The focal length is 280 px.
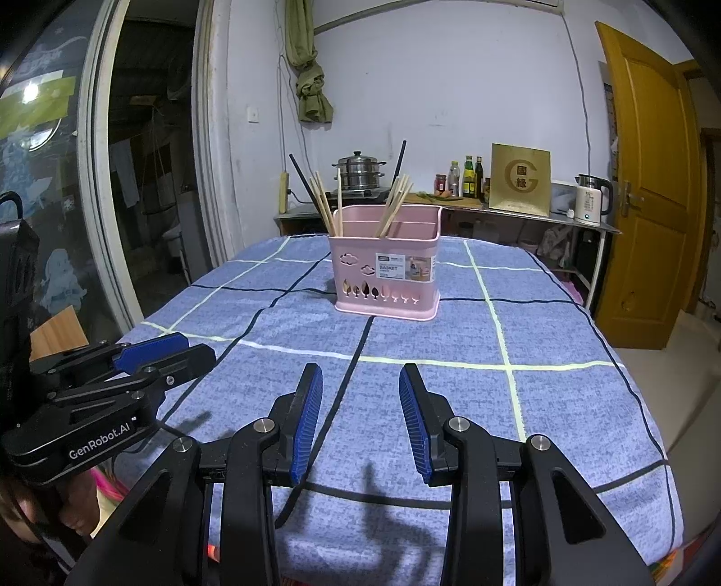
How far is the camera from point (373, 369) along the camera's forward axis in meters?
0.28

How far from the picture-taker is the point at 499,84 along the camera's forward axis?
3.620 ft

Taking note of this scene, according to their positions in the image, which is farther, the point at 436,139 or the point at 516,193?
the point at 436,139

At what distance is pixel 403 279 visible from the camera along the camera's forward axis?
353 millimetres

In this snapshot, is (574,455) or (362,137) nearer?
(574,455)

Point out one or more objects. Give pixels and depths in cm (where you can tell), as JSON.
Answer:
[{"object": "white kettle", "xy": [590, 203]}, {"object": "gold box", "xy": [521, 180], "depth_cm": 99.6}, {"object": "pink utensil basket", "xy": [386, 271], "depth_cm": 35.5}, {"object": "blue checked cloth", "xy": [541, 406], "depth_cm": 20.7}]

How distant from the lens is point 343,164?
1375mm

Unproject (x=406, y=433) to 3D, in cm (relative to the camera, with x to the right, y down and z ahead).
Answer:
(4.0, 10.8, 20.9)

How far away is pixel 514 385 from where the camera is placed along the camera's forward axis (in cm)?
23.8

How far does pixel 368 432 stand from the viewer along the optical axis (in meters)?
0.21

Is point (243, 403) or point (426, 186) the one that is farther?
point (426, 186)

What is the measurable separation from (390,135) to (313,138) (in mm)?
541

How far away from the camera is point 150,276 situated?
9.193ft

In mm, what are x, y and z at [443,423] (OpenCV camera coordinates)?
(27, 39, 80)

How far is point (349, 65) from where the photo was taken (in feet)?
4.38

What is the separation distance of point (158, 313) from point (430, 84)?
5.863ft

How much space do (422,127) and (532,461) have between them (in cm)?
179.1

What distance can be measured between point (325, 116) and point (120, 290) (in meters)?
1.56
